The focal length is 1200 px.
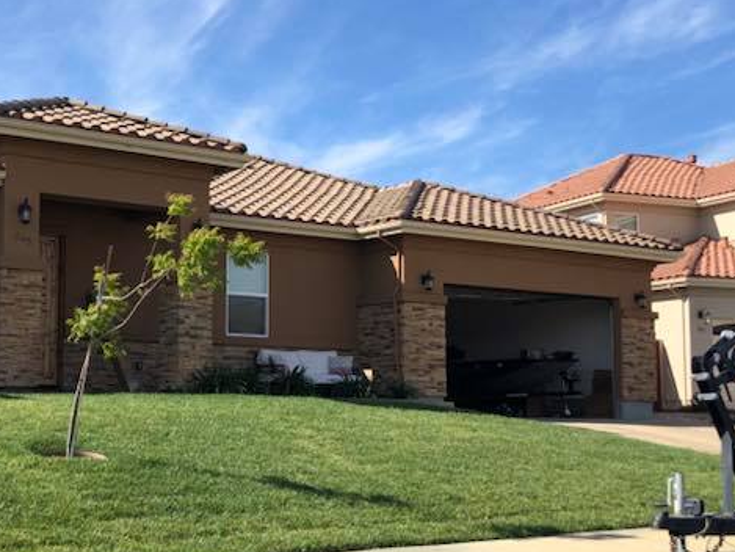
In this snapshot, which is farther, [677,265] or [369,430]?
[677,265]

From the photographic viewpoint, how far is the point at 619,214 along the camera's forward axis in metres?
36.5

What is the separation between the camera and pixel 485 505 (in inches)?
474

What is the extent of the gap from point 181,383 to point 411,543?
351 inches

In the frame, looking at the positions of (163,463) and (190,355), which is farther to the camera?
(190,355)

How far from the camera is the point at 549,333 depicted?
28.0m

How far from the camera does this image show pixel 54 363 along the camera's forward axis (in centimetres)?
1864

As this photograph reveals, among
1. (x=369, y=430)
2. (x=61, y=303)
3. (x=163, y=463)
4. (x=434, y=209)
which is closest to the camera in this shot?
(x=163, y=463)

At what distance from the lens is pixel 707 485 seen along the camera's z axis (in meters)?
14.6

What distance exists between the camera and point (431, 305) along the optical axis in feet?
72.7

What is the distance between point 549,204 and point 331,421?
949 inches

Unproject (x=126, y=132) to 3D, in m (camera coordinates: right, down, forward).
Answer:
(-3.65, -2.18, 18.07)

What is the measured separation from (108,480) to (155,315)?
904 cm

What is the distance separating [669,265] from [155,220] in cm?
1577

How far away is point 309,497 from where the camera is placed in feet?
37.5

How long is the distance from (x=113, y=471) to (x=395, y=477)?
3.14 m

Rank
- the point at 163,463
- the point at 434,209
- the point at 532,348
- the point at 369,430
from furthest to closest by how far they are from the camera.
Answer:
the point at 532,348 → the point at 434,209 → the point at 369,430 → the point at 163,463

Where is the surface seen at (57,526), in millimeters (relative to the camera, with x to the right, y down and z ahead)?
(-2497, 2020, 9447)

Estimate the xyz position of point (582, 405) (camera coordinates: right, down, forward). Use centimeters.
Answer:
(456, 279, 2647)

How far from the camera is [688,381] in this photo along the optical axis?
29.2 meters

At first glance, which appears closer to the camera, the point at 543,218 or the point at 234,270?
the point at 234,270

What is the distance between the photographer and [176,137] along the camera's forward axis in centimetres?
1867

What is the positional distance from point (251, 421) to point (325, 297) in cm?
766
